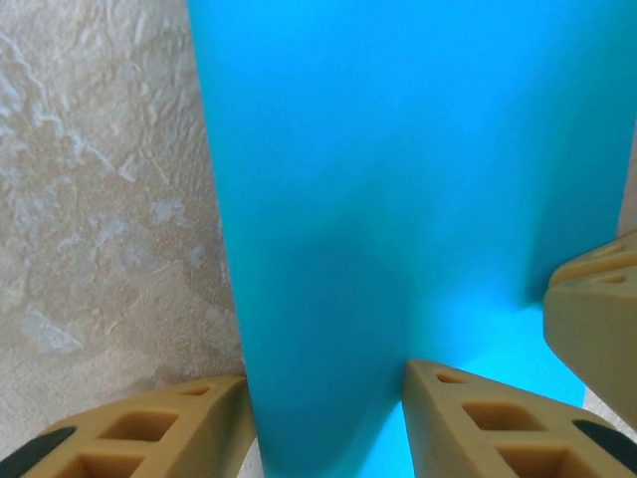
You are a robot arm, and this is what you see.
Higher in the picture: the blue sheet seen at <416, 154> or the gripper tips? In the picture, the blue sheet seen at <416, 154> appears higher than the gripper tips.
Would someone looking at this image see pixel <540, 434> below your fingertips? Yes.
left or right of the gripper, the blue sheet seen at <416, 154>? Relative to the gripper, the blue sheet seen at <416, 154> is on the right.
